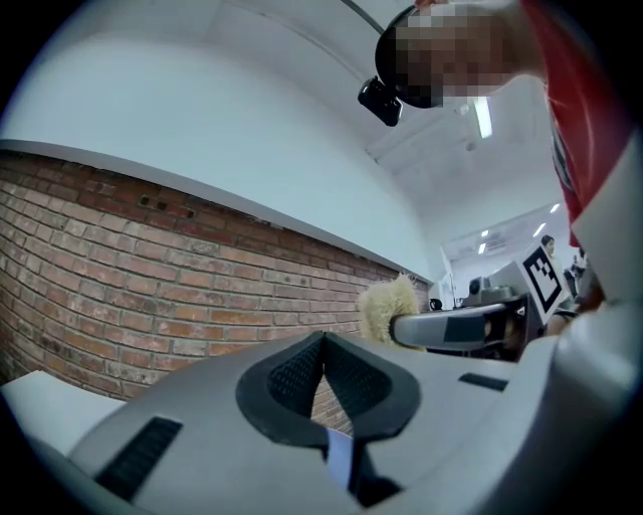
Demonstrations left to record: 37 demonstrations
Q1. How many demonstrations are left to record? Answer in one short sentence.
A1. There are 37 demonstrations left to record.

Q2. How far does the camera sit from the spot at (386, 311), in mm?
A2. 120 mm.

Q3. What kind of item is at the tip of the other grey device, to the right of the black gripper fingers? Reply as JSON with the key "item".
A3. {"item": "fluffy cream-coloured object"}

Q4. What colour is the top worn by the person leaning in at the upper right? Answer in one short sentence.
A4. The person's top is red.

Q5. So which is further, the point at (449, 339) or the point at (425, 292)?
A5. The point at (425, 292).

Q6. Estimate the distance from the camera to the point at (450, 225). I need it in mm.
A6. 2310 mm.

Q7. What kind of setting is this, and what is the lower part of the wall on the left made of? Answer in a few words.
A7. Indoors, with a brick wall

